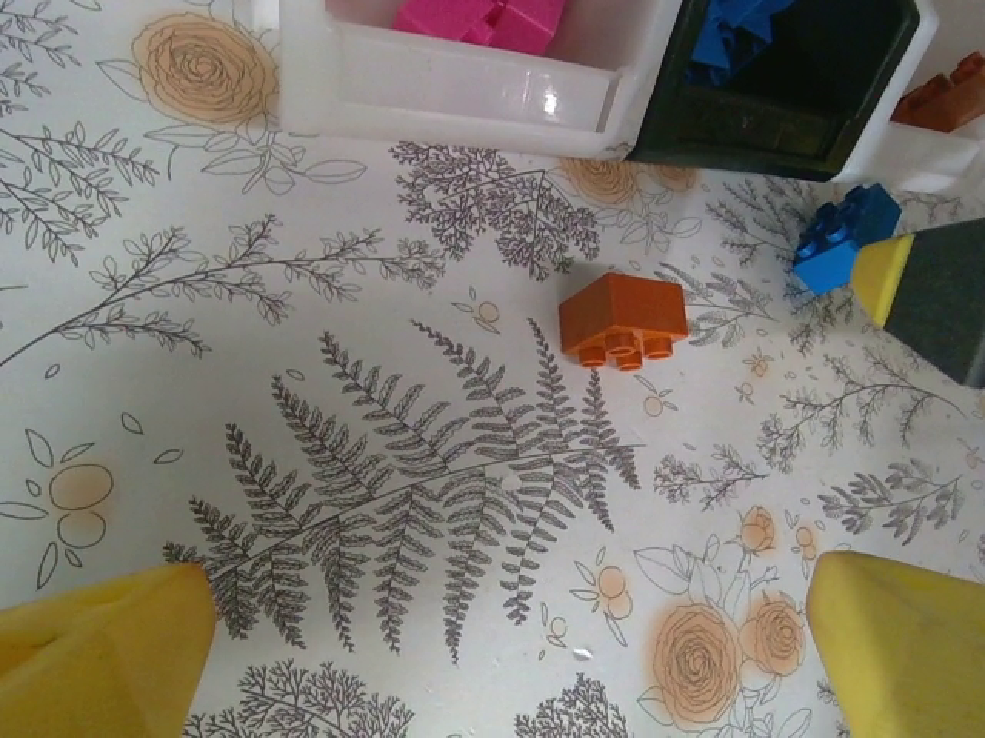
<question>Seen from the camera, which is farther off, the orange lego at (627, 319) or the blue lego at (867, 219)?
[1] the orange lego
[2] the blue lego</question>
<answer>2</answer>
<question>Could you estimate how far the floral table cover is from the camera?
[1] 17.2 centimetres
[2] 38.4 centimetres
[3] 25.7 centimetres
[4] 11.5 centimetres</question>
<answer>1</answer>
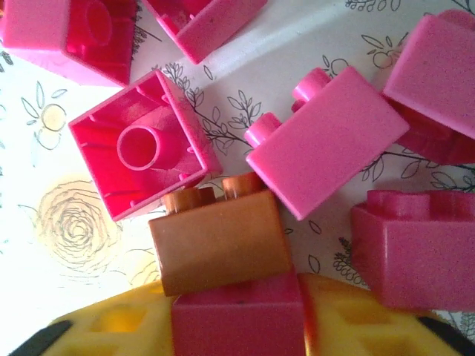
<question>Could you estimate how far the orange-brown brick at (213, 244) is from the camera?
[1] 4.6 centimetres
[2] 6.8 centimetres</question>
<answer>2</answer>
